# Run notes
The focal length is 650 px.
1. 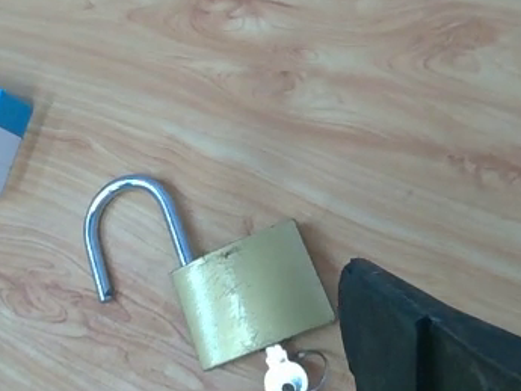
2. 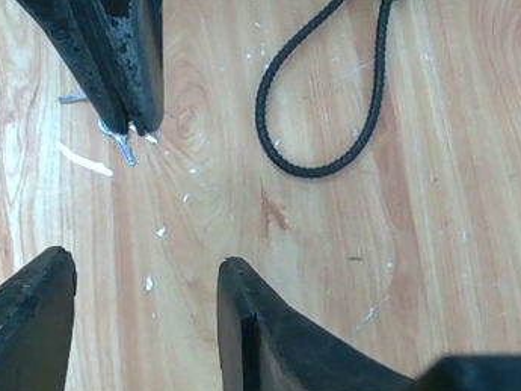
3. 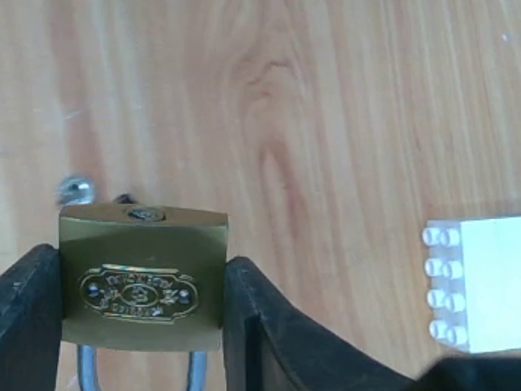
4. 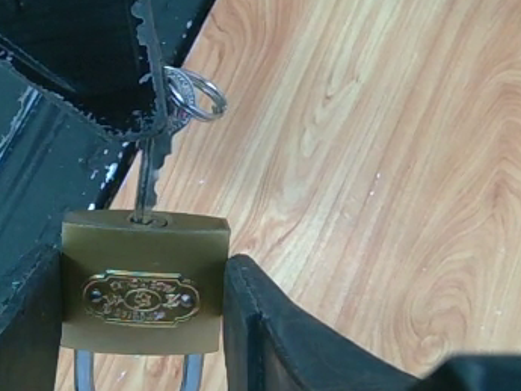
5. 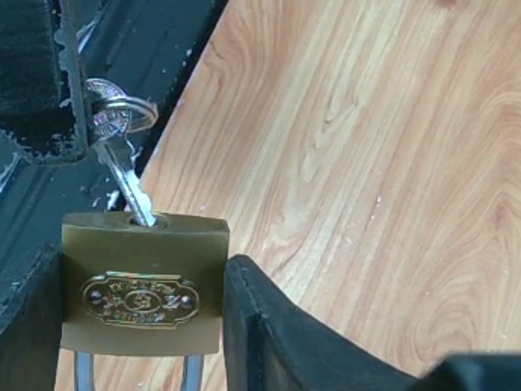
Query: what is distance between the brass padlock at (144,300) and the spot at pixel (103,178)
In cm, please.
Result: They're about 24.3 cm apart.
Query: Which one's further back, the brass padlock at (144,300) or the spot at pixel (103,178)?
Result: The spot at pixel (103,178) is further.
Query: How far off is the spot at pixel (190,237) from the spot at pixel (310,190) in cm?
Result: Somewhere around 19.8 cm.
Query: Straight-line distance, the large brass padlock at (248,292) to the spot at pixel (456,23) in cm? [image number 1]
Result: ~16.1 cm
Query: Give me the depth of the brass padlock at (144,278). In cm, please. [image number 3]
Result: Maybe 13.6 cm.
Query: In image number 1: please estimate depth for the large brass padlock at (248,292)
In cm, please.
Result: 30.1 cm or so.
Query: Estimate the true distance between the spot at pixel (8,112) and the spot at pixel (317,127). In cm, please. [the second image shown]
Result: That's roughly 16.1 cm.
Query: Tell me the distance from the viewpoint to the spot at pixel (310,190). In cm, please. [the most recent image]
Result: 33.1 cm from the camera.
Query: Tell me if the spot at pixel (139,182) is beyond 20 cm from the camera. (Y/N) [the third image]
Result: Y
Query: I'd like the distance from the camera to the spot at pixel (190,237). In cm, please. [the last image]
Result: The depth is 13.7 cm.
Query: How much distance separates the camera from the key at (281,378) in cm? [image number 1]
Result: It's roughly 29.5 cm from the lens.
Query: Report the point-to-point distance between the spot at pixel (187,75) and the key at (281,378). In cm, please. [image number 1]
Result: Roughly 16.4 cm in a straight line.
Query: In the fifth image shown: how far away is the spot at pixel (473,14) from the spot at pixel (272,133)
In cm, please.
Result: Roughly 12.6 cm.
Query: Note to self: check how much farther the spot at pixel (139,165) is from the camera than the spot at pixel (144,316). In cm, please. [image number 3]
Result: That's about 17.4 cm.
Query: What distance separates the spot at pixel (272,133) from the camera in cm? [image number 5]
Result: Maybe 34.5 cm.
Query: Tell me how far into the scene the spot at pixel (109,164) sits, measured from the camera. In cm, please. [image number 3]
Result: Approximately 30.8 cm.
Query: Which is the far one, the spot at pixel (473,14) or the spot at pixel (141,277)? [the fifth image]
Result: The spot at pixel (473,14).
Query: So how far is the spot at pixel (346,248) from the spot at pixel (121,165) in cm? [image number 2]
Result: Around 12.1 cm, point to point.
